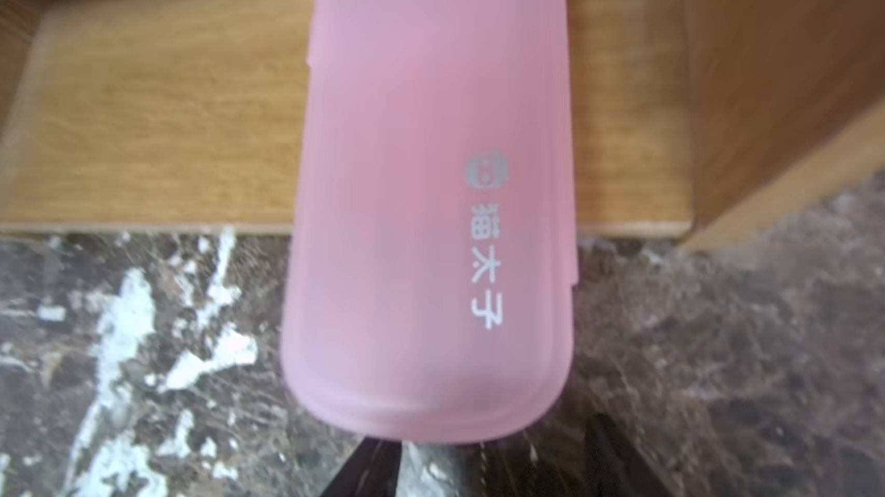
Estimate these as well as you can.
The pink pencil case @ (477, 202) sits 6 cm from the gripper's fingertips.
